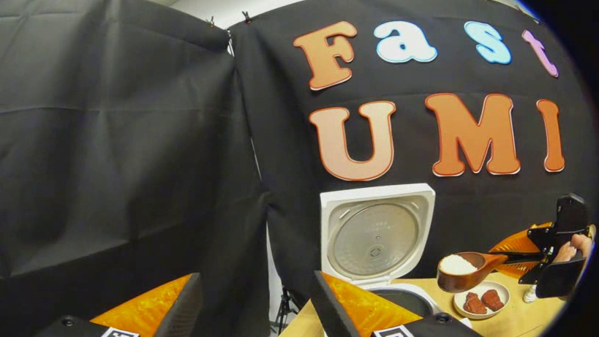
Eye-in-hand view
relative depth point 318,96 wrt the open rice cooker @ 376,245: 47 cm
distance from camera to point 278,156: 104 cm
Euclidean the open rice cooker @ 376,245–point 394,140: 49 cm
